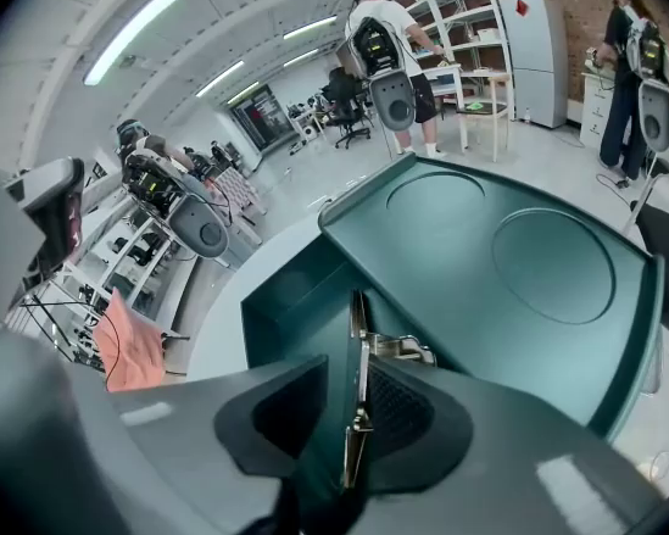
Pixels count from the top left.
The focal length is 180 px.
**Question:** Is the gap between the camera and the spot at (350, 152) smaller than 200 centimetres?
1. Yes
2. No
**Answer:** 2

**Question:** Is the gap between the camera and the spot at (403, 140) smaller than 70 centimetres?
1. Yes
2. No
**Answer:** 2

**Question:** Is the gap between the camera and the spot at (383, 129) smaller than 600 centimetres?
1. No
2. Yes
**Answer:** 2

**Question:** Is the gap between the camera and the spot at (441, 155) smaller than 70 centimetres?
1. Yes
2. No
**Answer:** 2

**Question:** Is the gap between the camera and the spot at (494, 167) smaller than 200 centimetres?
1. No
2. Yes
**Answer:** 2

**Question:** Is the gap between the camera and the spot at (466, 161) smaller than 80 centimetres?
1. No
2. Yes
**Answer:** 1

